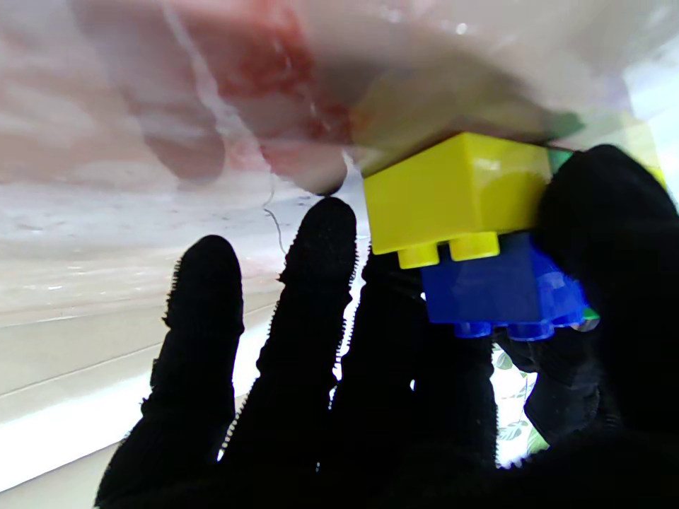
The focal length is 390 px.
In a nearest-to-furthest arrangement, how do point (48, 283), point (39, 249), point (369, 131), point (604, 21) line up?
1. point (604, 21)
2. point (369, 131)
3. point (39, 249)
4. point (48, 283)

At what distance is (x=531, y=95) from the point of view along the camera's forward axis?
0.216 ft

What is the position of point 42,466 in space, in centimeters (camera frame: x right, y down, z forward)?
(-27.2, 19.5, 36.0)

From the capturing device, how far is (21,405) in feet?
1.181

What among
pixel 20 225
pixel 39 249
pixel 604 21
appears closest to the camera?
pixel 604 21

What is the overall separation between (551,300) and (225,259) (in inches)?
3.13

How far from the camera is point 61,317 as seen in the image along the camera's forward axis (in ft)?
1.238

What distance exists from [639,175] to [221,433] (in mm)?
109

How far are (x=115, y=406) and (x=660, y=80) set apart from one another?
18.83 inches

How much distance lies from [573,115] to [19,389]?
47.0cm

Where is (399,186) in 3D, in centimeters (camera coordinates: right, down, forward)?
(1.3, -1.5, 8.6)

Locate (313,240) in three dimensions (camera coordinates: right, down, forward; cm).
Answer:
(-0.6, -0.3, 9.3)

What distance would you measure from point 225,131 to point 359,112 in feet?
0.071

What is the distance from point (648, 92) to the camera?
7.3 centimetres

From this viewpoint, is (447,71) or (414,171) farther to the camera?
(414,171)

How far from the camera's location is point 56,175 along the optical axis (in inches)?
2.71

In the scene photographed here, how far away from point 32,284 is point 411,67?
7.55 inches

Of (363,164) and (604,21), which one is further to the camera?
(363,164)

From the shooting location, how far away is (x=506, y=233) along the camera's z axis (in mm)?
79

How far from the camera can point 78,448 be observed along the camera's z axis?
14.89 inches

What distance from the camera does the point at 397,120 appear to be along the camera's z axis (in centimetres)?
6.8

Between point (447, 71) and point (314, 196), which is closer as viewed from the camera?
point (447, 71)

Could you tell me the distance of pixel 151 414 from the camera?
99mm
